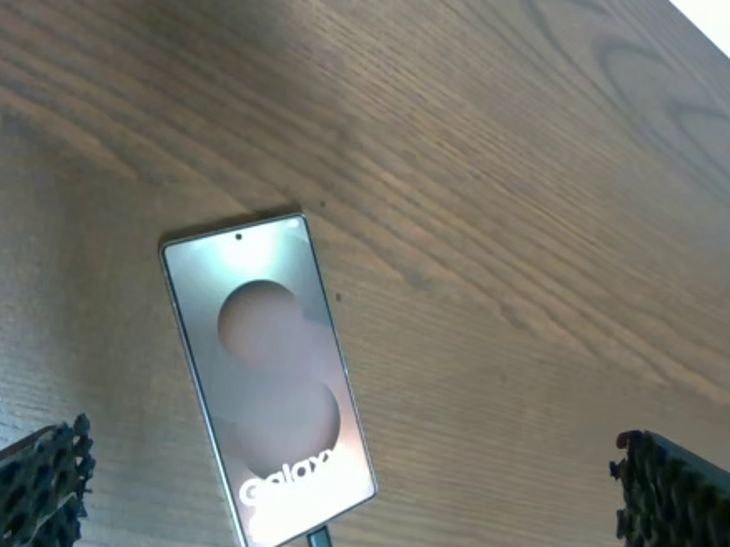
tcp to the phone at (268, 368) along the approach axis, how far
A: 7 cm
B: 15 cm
B
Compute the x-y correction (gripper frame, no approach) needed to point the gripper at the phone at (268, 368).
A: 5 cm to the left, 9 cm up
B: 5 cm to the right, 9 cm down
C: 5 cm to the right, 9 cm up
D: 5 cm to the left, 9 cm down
D
